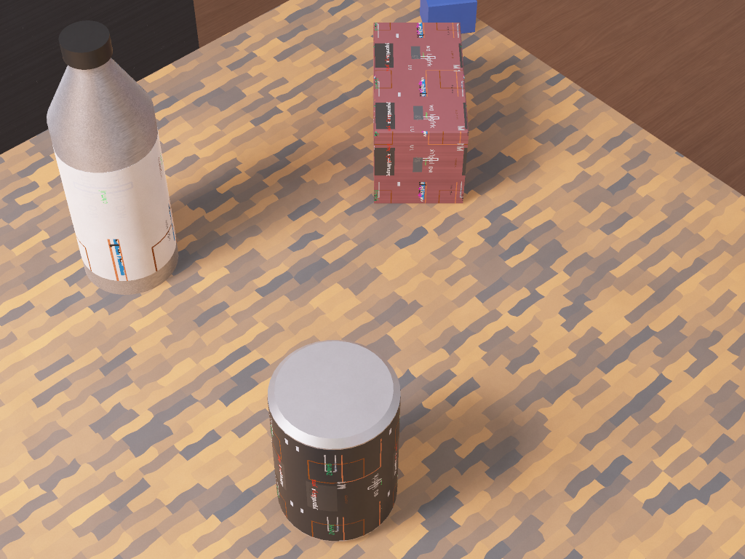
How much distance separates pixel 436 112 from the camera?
0.905 meters

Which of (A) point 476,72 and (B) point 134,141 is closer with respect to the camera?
(B) point 134,141

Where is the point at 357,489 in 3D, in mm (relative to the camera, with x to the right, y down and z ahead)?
(-8, 119, 720)

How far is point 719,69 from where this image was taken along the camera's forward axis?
2001 millimetres

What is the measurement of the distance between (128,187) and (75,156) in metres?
0.041

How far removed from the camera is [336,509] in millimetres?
732

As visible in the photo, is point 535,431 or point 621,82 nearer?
point 535,431

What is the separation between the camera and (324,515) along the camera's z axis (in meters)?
0.739

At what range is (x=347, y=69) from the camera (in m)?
1.046

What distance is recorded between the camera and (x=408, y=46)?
95.1 cm

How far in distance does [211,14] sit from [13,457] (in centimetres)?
139.2

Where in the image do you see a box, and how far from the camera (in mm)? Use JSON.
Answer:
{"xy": [419, 113], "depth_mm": 904}

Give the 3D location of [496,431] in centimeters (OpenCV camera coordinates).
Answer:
(8.0, 9.7, 81.8)

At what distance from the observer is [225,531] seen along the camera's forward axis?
77.0 centimetres

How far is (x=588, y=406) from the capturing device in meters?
0.830

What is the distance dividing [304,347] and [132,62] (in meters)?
0.866

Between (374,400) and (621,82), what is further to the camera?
(621,82)

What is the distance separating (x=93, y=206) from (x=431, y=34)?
297 mm
